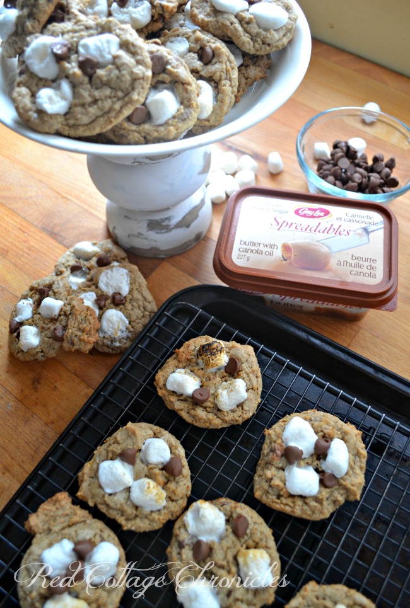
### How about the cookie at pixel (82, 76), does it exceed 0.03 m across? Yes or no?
Yes

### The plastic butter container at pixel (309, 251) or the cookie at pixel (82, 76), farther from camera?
The plastic butter container

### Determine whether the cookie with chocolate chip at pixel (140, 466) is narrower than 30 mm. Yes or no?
No

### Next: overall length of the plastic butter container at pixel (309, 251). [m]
0.119 m

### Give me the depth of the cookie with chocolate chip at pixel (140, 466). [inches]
19.0 in

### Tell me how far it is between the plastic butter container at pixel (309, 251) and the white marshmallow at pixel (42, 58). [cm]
21.0 cm

